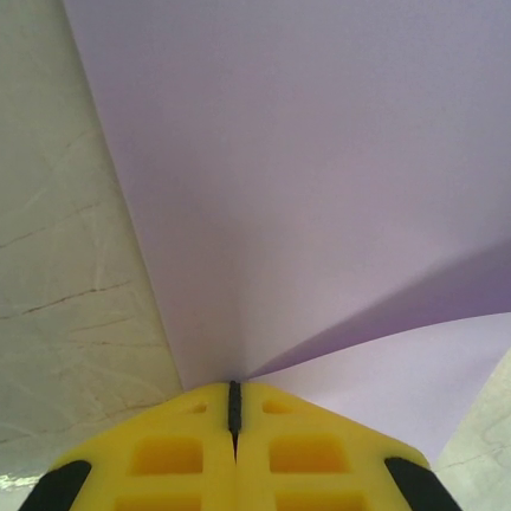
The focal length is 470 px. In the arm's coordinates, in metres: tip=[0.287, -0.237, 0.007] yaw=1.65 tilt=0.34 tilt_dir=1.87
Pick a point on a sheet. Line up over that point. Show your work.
Sheet: at (356, 125)
Where the gripper would land: (234, 408)
Error right in the image ~ 0.021 m
Error up in the image ~ 0.055 m
Image right, in the arm's axes = (cos(yaw), sin(yaw)) = (cos(1.65), sin(1.65)) = (-0.079, 0.997)
Image up, in the arm's axes = (-sin(yaw), cos(yaw)) = (-0.997, -0.079)
Move = error right * image right + error up * image up = 0.021 * (-0.079, 0.997) + 0.055 * (-0.997, -0.079) = (-0.056, 0.017) m
New position = tip + move = (0.287, -0.237) + (-0.056, 0.017) = (0.231, -0.220) m
Distance to move = sqrt((-0.056)**2 + 0.017**2) = 0.059 m
Lined up before the move (within 0.02 m)? 0.059 >= 0.02, so no
